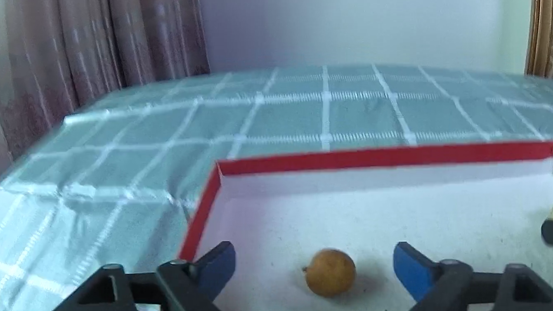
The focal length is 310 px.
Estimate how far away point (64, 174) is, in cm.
28.5
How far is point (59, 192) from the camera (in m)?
0.254
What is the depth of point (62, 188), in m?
0.261
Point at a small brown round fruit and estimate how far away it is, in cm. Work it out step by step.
Position in the image: (332, 270)
Edges: (316, 294), (345, 253)
Span in the image = √((345 − 316)² + (294 − 253)²) = 50 px
Real span ≈ 2.7 cm
Distance = focal length × real span ÷ span in the image = 310 × 2.7 ÷ 50 = 16.7 cm
